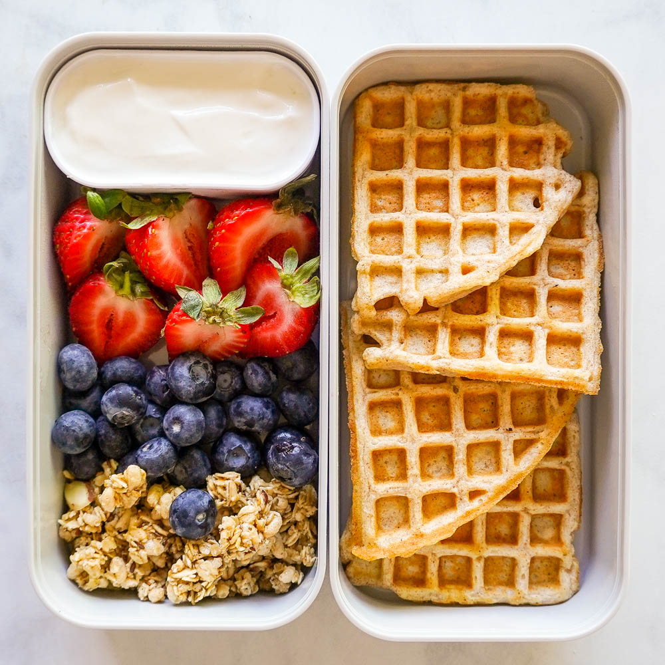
[request] What would a ruler say the white yogurt is, lengthwise?
[reply] 3.3 in.
[request] I'd like the real length of the white rectangular container at (54, 336), please.
[reply] 7.3 in.
[request] I'd like to know the width of the white rectangular container at (54, 336).
[reply] 3.6 in.
[request] The golden brown waffle at (437, 448) — how wide is it in reality?
[reply] 3.0 in.
[request] Give me the width of the blueberry at (290, 456), please.
[reply] 0.7 in.
[request] How far apart, point to point, are the golden brown waffle at (437, 448) and the white rectangular container at (54, 336)?
[reply] 5.0 in.
